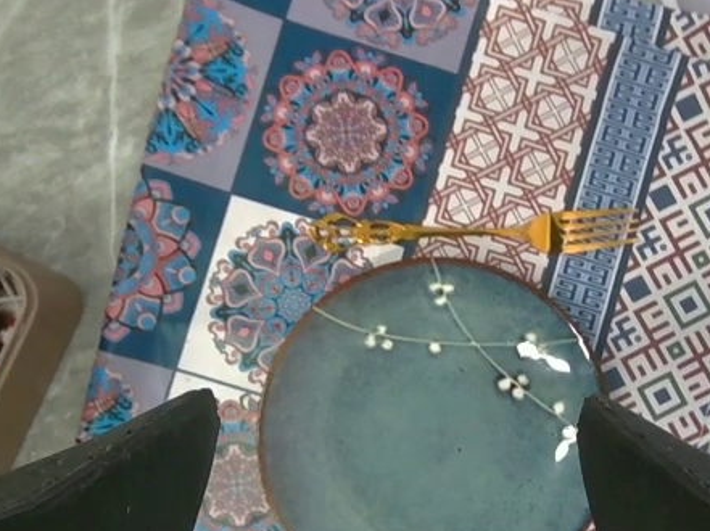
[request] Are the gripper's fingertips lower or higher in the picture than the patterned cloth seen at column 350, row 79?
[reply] lower
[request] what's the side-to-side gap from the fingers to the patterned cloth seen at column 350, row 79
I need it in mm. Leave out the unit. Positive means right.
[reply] -39
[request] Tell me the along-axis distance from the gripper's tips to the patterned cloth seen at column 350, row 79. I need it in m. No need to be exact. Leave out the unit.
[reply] 0.30
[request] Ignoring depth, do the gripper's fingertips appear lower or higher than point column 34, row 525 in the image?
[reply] higher
